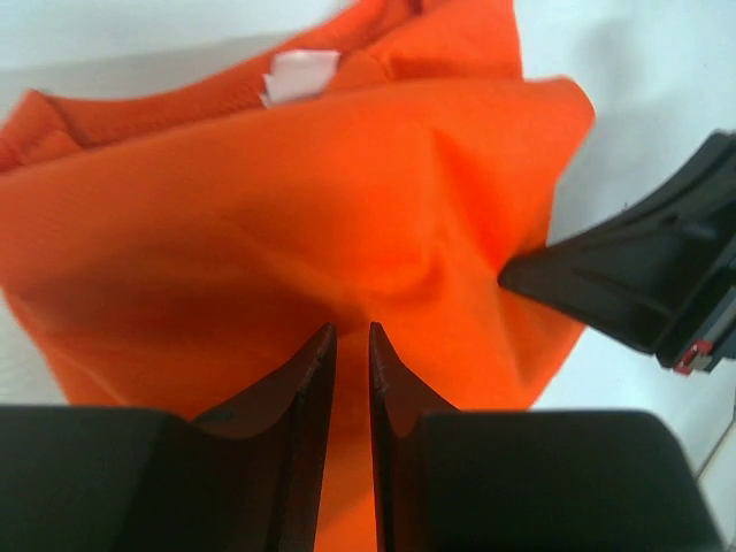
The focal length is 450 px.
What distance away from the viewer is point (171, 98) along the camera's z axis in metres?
0.14

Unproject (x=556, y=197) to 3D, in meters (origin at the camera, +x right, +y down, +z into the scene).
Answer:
(0.115, -0.051, 0.275)

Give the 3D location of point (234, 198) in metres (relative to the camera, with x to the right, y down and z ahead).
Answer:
(-0.038, -0.023, 0.128)

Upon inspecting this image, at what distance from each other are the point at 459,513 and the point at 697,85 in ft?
1.53

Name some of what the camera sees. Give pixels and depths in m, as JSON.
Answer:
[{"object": "white neck label", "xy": [301, 73], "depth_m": 0.154}]

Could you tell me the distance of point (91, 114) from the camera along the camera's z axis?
0.410 ft

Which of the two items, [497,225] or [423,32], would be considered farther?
[497,225]

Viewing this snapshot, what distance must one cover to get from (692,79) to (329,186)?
0.38 m

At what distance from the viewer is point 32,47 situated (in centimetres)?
11.9

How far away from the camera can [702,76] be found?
37.3 cm

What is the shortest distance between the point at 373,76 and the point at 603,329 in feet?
0.53

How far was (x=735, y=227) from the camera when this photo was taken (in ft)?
0.62

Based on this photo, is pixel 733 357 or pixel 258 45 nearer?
pixel 258 45

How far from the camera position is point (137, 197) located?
0.12m

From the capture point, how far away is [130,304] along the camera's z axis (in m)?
0.12

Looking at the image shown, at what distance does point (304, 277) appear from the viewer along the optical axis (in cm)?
14.6

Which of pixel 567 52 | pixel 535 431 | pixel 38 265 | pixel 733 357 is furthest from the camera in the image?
pixel 567 52

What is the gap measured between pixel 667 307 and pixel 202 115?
0.21 m
